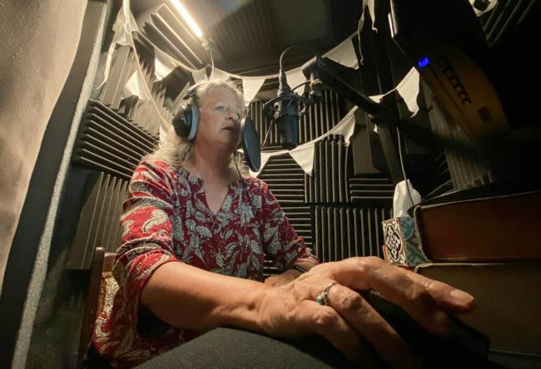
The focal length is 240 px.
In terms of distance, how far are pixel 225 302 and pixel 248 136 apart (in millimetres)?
1037

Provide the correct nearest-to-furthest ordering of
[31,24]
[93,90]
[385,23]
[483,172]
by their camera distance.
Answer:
[31,24] < [483,172] < [385,23] < [93,90]

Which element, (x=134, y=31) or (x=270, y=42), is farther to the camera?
(x=270, y=42)

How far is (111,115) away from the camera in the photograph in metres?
1.96

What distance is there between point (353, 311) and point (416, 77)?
174 cm

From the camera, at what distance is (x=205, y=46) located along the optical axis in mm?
3268

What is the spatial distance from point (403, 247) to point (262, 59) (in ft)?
10.2

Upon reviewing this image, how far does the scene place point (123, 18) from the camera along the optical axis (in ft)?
6.73

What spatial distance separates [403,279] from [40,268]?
6.37 feet

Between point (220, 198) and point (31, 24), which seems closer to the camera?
point (31, 24)

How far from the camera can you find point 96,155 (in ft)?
5.84

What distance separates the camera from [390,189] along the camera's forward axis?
2.41 metres

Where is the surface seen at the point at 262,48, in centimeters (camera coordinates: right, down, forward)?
(-11, -183, 328)

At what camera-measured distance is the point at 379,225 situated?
2.37 m

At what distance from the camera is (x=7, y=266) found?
1.32 meters

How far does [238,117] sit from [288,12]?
2137 mm

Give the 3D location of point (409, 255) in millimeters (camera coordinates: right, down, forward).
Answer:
(668, 343, 1178)

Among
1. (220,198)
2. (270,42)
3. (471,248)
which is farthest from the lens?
(270,42)

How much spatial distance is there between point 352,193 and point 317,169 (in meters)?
0.45

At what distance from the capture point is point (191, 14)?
285 cm

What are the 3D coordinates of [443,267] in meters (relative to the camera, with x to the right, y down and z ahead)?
(0.45, 0.22, 0.64)

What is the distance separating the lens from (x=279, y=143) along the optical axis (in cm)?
297
